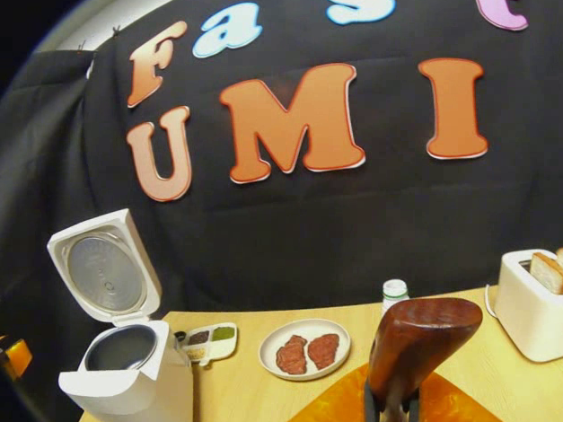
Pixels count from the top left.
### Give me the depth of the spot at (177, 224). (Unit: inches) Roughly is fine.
It's roughly 36 inches from the lens.

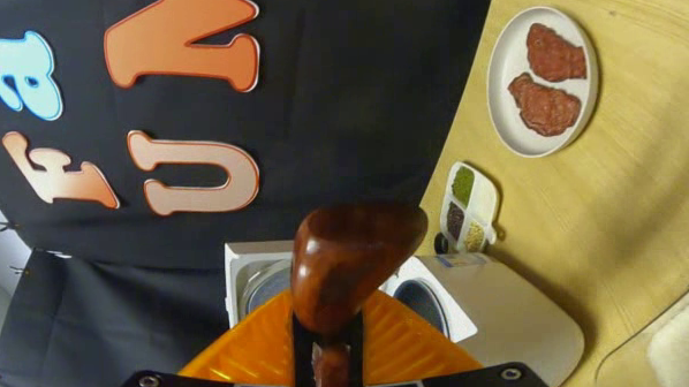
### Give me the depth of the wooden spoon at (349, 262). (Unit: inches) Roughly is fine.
It's roughly 3 inches from the lens.

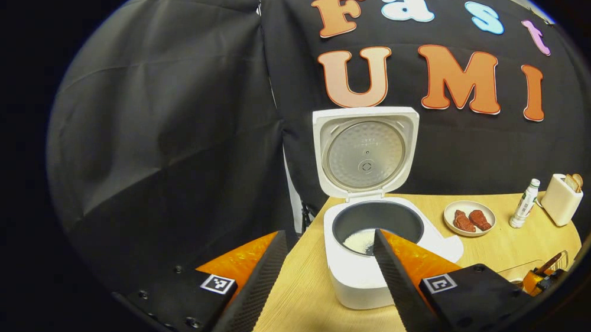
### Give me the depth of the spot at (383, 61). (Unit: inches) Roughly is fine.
It's roughly 23 inches from the lens.

